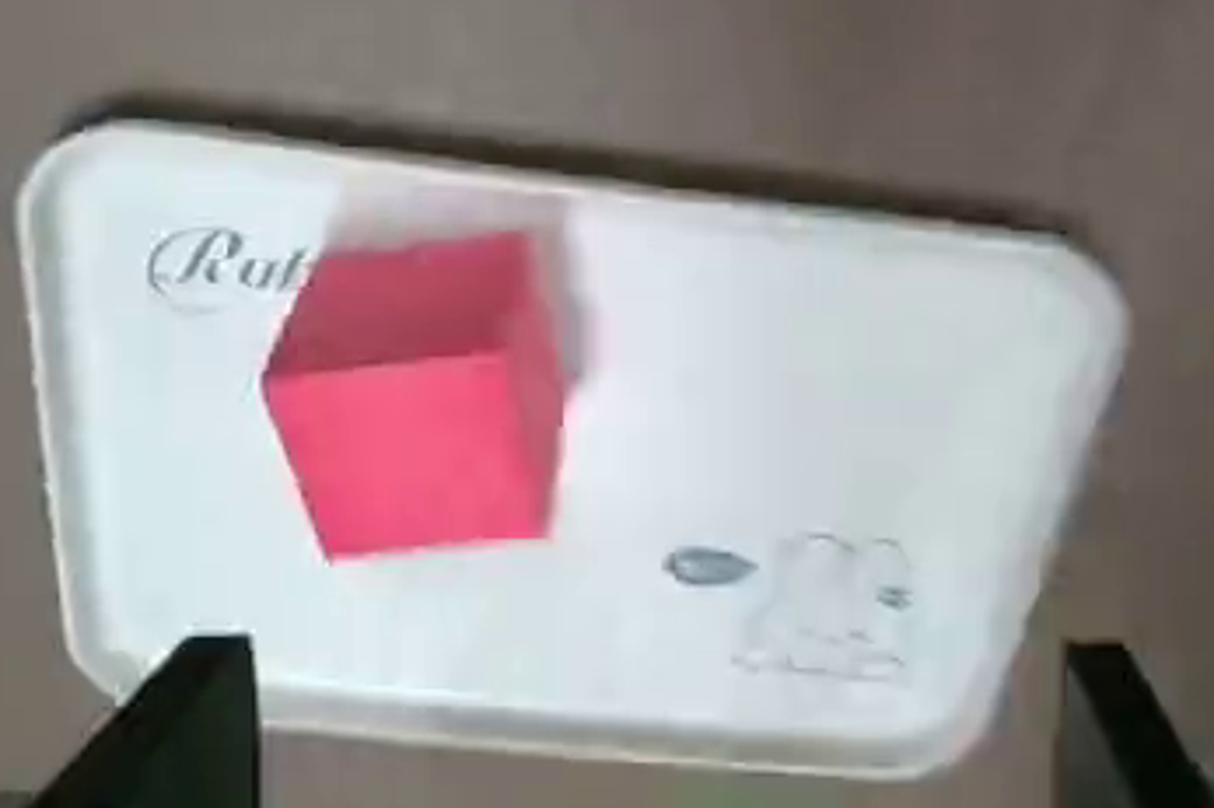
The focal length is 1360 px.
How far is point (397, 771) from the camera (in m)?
0.498
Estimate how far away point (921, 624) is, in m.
0.468
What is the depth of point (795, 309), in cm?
40.6
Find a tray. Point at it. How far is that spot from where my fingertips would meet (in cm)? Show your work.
Where the fingertips would meet: at (665, 662), depth ≈ 15.6 cm
Tray: at (841, 414), depth ≈ 42.5 cm
Ahead = object depth - fingertip depth = 42.5 - 15.6 = 26.9 cm
Right of the fingertips ≈ 4.1 cm
Down from the fingertips ≈ 0.9 cm
Distance = √(ahead² + right² + down²) = √(26.9² + 4.1² + 0.9²) = 27.2 cm
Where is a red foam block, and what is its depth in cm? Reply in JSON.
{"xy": [414, 393], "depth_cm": 34.6}
